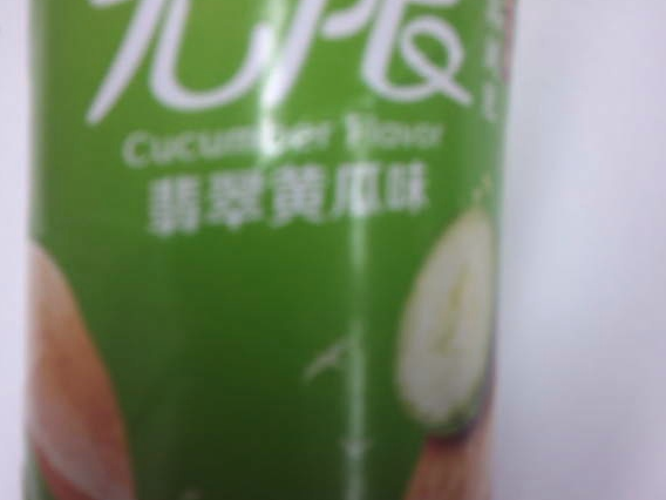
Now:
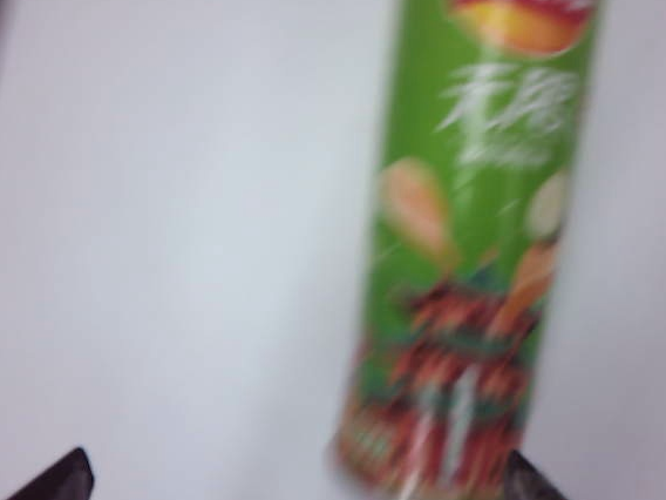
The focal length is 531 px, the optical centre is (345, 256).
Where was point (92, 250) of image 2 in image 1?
out of view
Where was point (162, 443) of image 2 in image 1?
out of view
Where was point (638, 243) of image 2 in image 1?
[648, 293]
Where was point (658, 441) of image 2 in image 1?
out of view
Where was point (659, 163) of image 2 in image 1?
[664, 149]
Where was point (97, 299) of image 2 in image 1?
out of view
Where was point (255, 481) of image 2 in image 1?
out of view
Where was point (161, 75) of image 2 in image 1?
out of view
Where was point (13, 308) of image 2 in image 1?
out of view
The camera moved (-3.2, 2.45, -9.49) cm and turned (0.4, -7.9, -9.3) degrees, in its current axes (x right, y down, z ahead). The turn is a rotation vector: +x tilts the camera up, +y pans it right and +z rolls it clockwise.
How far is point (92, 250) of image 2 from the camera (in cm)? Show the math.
Same point in image 1: out of view, so can't triangulate
Depth by eye ≈ 26.4 cm
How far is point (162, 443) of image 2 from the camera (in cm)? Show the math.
Same point in image 1: out of view, so can't triangulate
Depth by eye ≈ 26.1 cm
